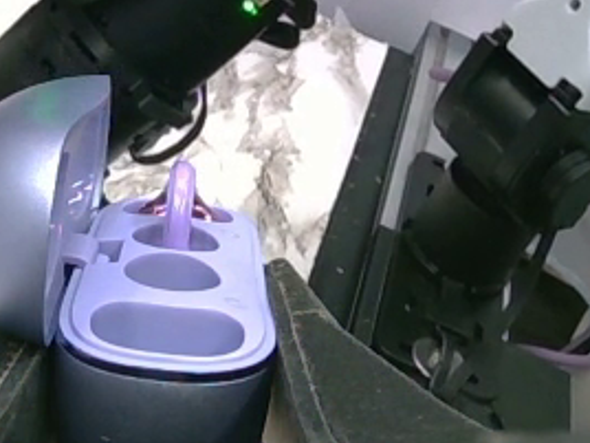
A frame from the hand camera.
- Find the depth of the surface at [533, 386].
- That's 19.3 in.
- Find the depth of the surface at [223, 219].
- That's 5.6 in.
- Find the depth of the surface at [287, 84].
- That's 24.5 in.
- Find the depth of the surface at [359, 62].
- That's 27.2 in.
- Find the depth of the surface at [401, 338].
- That's 18.4 in.
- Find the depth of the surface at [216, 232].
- That's 5.2 in.
